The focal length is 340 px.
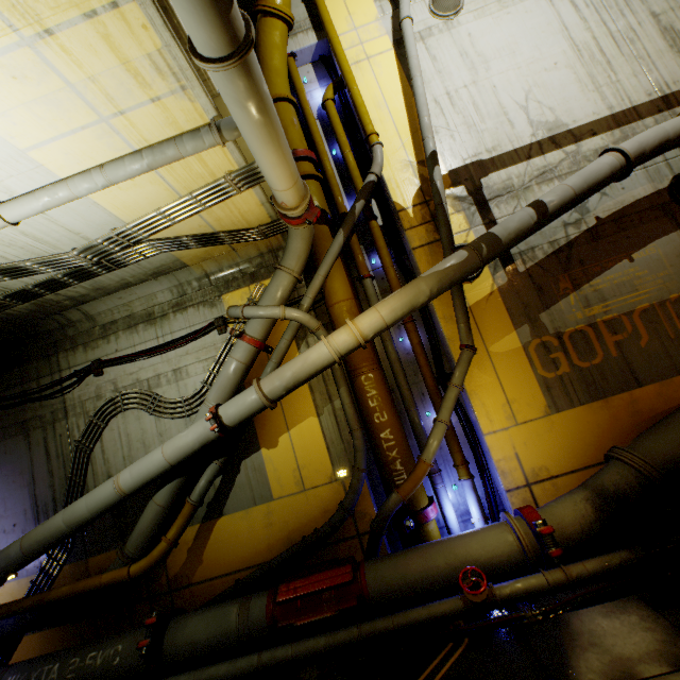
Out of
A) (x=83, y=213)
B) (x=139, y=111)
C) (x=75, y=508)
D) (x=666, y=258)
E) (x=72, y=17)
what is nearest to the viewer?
(x=72, y=17)

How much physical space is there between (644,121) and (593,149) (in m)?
1.19

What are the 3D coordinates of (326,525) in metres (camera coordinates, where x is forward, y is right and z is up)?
(6.32, -0.25, -3.45)

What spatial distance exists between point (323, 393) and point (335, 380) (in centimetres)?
43

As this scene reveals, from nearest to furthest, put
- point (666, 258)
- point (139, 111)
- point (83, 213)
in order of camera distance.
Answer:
1. point (139, 111)
2. point (83, 213)
3. point (666, 258)

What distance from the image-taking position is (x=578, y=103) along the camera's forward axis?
7.40 meters

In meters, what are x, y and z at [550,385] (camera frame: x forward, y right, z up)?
(6.52, 4.05, -0.87)

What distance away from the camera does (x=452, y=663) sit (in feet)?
13.4

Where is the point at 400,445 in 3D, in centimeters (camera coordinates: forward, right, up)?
(647, 114, -201)

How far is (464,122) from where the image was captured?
301 inches

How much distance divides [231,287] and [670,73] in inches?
415

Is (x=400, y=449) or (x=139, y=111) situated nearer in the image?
(x=139, y=111)

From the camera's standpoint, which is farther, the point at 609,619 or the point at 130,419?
the point at 130,419

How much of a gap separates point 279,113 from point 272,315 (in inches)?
199

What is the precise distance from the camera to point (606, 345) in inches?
257

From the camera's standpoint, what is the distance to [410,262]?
7.72 metres

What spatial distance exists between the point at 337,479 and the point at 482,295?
15.5 feet

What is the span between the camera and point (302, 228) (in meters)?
6.28

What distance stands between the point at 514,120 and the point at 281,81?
5483 mm

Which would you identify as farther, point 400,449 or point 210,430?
point 400,449

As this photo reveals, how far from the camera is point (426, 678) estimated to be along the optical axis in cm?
398

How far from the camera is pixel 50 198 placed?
438 cm

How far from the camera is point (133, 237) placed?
5.73 metres
